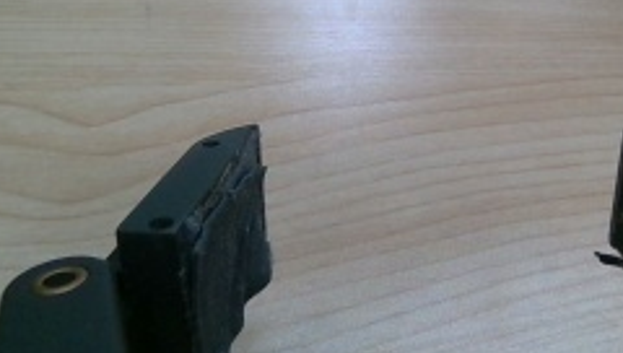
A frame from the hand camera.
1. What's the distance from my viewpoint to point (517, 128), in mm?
172 mm
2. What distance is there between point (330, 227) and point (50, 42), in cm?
10 cm
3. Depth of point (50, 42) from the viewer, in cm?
17 cm
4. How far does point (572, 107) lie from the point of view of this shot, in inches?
7 in
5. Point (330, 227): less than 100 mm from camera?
No
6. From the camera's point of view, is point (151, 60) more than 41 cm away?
No
